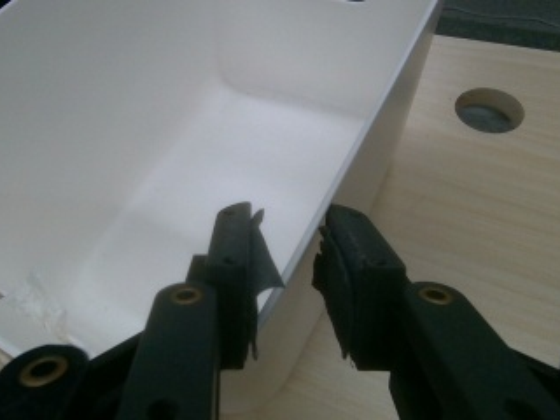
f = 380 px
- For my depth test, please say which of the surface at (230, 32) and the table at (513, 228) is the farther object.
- The surface at (230, 32).
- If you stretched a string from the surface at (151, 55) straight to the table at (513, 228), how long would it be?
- 27.6 centimetres.
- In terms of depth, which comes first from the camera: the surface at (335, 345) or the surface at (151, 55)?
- The surface at (335, 345).
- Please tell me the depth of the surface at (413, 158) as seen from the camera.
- 29.1 centimetres.
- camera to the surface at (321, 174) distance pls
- 28.4 centimetres.
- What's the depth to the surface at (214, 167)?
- 29.1 centimetres.
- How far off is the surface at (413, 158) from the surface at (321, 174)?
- 7.1 centimetres.
